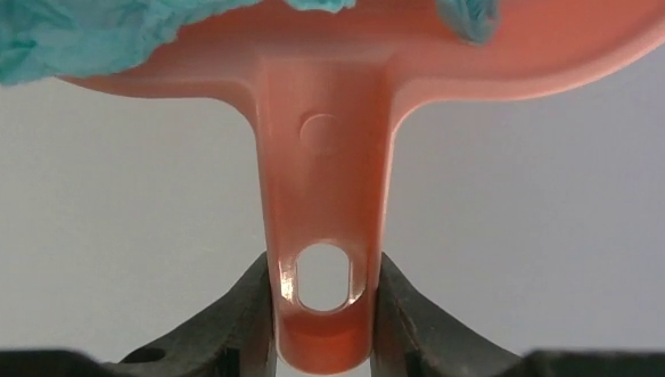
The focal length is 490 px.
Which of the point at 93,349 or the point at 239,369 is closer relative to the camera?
the point at 239,369

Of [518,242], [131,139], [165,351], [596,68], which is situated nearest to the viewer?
[165,351]

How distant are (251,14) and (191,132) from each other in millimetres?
185

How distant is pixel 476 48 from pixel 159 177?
0.726 feet

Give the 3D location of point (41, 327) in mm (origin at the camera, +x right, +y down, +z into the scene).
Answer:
(-190, 90, 315)

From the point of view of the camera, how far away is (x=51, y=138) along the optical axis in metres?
0.289

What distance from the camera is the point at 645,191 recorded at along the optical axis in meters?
0.220

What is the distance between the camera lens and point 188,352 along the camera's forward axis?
0.067 meters

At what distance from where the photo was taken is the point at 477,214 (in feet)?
0.782

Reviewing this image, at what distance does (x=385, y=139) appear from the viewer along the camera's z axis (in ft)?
0.323

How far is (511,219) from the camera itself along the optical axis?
235 millimetres

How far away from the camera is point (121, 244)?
290 mm

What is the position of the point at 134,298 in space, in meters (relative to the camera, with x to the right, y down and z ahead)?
(-0.119, 0.066, 0.294)

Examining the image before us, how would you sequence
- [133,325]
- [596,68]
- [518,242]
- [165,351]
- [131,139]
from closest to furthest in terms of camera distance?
[165,351], [596,68], [518,242], [131,139], [133,325]

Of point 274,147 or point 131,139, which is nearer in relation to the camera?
point 274,147

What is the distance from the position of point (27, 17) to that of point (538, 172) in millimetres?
209

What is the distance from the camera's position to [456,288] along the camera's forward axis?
24.7 centimetres

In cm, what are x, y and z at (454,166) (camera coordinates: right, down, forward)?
(5.8, -1.0, 23.7)

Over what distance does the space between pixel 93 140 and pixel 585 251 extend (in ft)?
0.878

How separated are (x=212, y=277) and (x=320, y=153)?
0.653 ft

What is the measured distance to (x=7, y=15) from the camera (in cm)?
7.9

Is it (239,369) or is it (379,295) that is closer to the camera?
(239,369)

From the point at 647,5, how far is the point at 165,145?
0.237 metres
